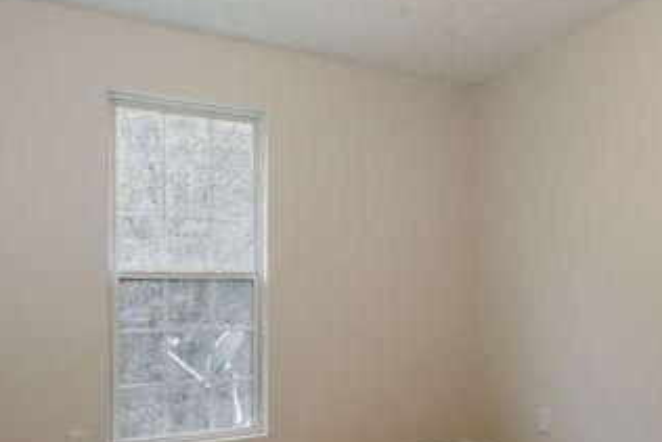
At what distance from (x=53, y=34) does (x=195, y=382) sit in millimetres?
1802

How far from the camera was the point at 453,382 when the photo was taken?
3920mm

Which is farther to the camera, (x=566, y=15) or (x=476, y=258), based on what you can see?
(x=476, y=258)

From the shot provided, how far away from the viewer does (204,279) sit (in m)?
3.53

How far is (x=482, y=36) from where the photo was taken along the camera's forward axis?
335cm

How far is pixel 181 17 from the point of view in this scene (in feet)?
11.2

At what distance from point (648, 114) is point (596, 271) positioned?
0.80 metres

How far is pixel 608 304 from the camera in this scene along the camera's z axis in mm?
2884

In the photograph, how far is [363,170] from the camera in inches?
152

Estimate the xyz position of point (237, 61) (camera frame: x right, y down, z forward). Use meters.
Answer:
(-0.46, -0.83, 3.64)

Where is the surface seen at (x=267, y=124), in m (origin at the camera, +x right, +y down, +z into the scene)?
(-0.32, -0.52, 3.68)

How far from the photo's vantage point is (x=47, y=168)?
10.8ft

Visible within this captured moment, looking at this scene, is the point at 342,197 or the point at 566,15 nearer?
the point at 566,15

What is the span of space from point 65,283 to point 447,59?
234cm

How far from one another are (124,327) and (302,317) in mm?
906

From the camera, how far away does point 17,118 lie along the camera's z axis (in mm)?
3260

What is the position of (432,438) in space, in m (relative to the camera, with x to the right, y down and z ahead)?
(0.65, 1.40, 3.83)

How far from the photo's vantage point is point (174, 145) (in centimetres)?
358

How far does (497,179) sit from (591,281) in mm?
1057

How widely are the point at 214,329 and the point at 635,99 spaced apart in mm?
2466
